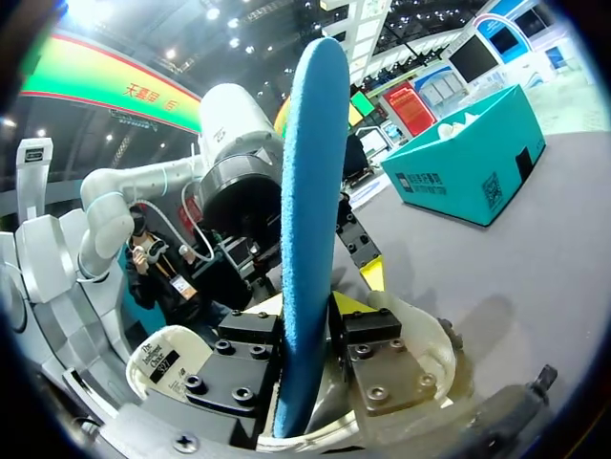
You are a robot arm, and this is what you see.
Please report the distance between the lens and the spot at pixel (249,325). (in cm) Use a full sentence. From the lens, the spot at pixel (249,325) is about 7.6 cm away.
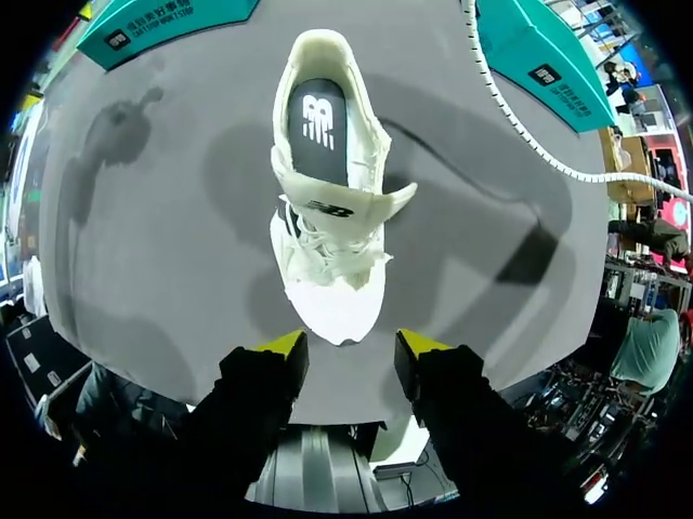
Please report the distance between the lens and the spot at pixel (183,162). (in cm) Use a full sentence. From the lens, the spot at pixel (183,162) is about 21.3 cm away.
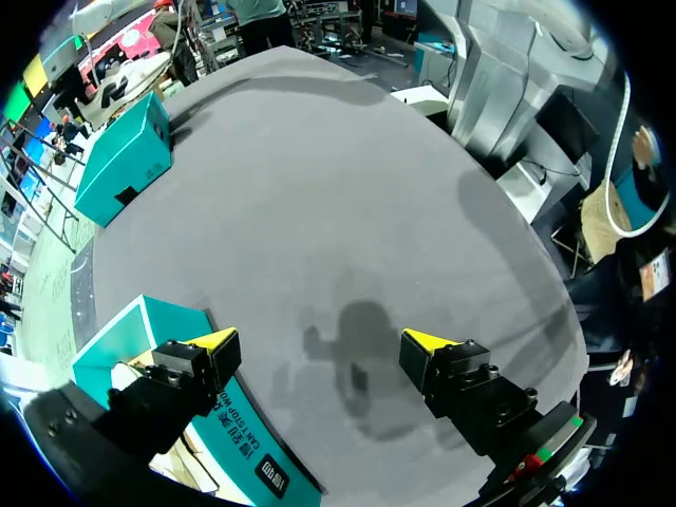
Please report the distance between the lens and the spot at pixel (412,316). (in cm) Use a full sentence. From the lens, the spot at pixel (412,316) is about 29.9 cm away.
